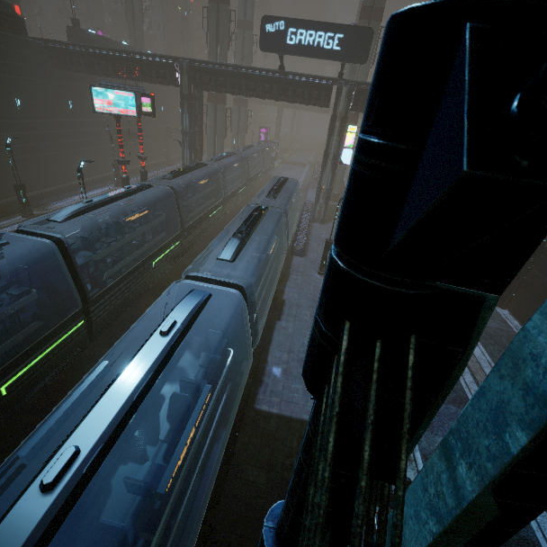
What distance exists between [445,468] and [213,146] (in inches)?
1580

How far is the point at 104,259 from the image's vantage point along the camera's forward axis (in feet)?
46.8

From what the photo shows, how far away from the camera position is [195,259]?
71.2 feet

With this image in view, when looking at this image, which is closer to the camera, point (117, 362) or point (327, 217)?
point (117, 362)

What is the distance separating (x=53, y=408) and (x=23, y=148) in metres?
25.4

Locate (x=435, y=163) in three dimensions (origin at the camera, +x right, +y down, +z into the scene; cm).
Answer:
(33, -22, 58)

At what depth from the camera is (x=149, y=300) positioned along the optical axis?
1676 cm

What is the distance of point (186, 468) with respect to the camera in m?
5.30

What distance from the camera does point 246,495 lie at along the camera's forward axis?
26.6 feet

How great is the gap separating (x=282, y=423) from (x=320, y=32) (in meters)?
24.0

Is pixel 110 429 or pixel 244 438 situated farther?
pixel 244 438

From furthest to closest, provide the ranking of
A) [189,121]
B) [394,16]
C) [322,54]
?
1. [189,121]
2. [322,54]
3. [394,16]

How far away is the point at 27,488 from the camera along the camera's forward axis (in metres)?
3.43

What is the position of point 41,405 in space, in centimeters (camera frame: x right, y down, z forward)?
(-858, 487, 1071)

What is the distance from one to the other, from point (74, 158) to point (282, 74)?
917 inches

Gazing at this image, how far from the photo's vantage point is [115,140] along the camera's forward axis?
117 ft

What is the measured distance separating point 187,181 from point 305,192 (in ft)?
78.1

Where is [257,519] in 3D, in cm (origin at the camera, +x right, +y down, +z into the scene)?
(-42, 653, 769)

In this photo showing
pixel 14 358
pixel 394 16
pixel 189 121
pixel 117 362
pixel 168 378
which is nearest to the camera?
pixel 394 16

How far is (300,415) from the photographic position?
10.5 m

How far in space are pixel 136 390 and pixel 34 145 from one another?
31.7 meters

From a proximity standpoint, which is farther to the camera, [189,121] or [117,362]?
[189,121]

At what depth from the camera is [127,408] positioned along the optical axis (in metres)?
4.47
